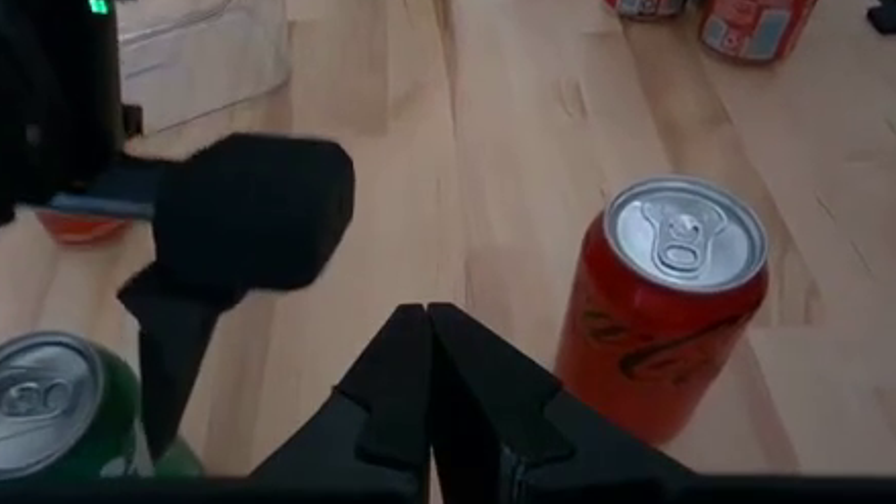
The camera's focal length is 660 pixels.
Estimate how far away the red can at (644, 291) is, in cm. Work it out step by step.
True size ≈ 6.2 cm
Edges: (580, 252), (733, 346)
Apparent size = √((733 - 580)² + (346 - 252)²) = 180 px
Distance = focal length · true size / apparent size = 660 · 6.2 / 180 = 22.7 cm
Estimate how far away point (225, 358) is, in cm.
36.5
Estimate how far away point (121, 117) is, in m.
0.201
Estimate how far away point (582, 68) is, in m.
0.493
